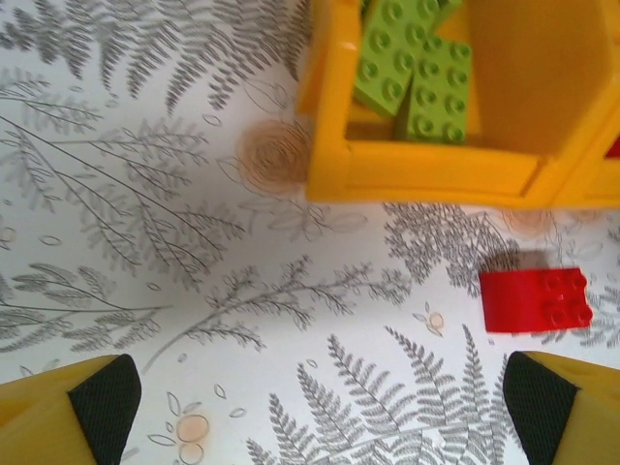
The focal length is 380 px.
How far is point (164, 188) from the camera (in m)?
0.176
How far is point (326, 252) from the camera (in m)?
0.187
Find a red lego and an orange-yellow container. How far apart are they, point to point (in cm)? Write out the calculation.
Red lego: at (524, 300), depth ≈ 18.7 cm
Orange-yellow container: at (543, 118), depth ≈ 17.1 cm
Offset in the image plane ≈ 8.6 cm
Depth offset = 18.7 - 17.1 = 1.6 cm
Total distance = sqrt(offset in the image plane^2 + depth offset^2) = sqrt(8.6^2 + 1.6^2) = 8.7 cm
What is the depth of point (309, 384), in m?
0.174
